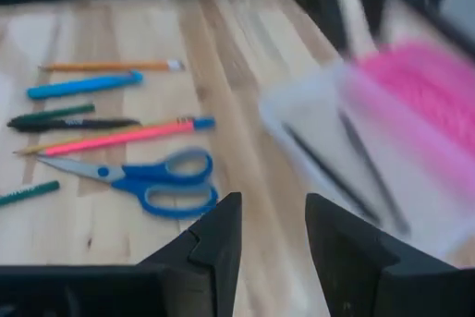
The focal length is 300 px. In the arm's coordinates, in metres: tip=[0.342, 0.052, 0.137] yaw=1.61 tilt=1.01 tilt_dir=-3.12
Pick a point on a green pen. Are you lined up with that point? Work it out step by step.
Green pen: pixel (41, 188)
Going straight down, the gripper lands at: (253, 297)
Offset right in the picture ≈ -0.200 m
Offset up in the picture ≈ 0.091 m
Picture right, in the arm's axes = (cos(yaw), sin(yaw)) = (cos(1.61), sin(1.61)) = (-0.039, 0.999)
Picture up, in the arm's axes = (-sin(yaw), cos(yaw)) = (-0.999, -0.039)
Move = offset right × picture right + offset up × picture up = -0.200 × (-0.039, 0.999) + 0.091 × (-0.999, -0.039) = (-0.083, -0.203) m
Target = tip + move = (0.342, 0.052) + (-0.083, -0.203) = (0.259, -0.151) m
Length of the move = √((-0.083)² + (-0.203)²) = 0.219 m
Lined up (within 0.02 m)? 0.219 ≥ 0.02, so no
